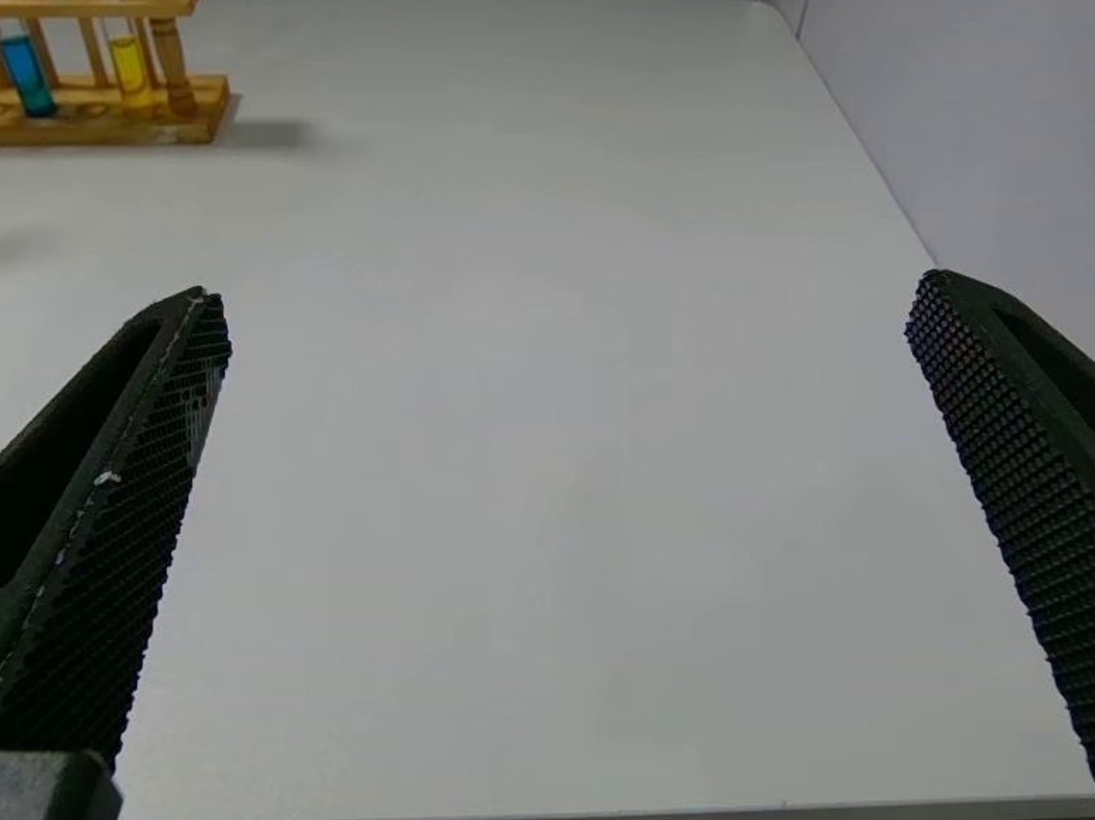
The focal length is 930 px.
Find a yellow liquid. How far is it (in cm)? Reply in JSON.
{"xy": [123, 47], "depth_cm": 54.3}
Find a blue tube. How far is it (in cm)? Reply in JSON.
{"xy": [16, 47], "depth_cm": 51.0}
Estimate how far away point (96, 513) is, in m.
0.086
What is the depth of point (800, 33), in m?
0.656
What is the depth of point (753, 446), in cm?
38.4
